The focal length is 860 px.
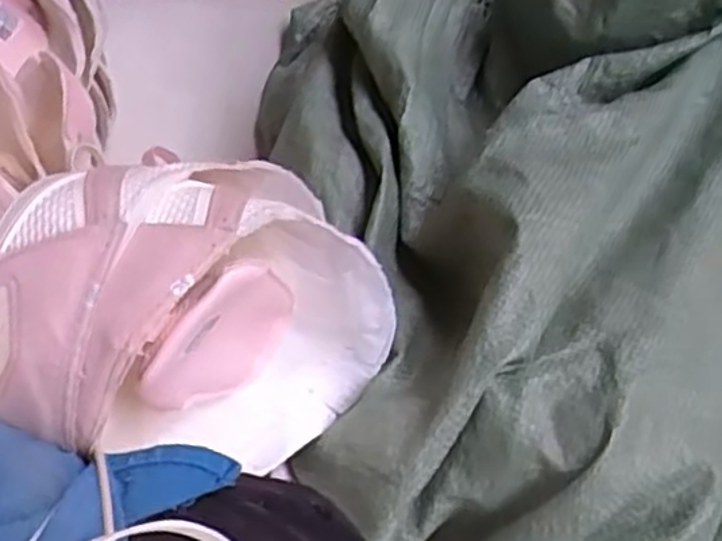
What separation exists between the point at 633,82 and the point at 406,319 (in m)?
0.273

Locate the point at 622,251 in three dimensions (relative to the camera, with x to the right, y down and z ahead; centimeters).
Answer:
(16.7, -1.2, 57.5)

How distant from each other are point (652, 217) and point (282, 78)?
47.3 centimetres

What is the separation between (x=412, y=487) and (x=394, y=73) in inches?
13.15

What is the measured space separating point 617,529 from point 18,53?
521 mm

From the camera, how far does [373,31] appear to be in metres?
0.703

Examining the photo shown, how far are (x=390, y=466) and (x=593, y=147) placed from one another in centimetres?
26.3

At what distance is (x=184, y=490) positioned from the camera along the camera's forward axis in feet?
1.108

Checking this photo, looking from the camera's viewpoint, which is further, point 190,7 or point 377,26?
point 190,7

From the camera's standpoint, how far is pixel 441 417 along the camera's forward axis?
0.481 metres

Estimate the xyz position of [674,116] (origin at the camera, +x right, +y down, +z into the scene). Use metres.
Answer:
(0.232, -0.115, 0.667)

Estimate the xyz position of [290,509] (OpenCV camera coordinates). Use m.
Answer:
(-0.030, 0.101, 0.363)

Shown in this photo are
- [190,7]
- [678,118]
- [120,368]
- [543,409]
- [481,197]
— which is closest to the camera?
[120,368]

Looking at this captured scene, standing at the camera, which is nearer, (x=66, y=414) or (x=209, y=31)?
(x=66, y=414)

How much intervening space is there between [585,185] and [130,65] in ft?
2.144

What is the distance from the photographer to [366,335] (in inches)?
19.97

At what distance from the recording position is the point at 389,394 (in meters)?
0.523

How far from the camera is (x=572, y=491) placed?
1.539 feet

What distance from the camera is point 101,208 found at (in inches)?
13.35

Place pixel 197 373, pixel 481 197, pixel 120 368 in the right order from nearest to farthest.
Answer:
pixel 120 368 → pixel 197 373 → pixel 481 197

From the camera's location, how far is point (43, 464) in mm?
319

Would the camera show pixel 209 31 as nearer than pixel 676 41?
No

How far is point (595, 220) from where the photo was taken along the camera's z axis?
567 mm
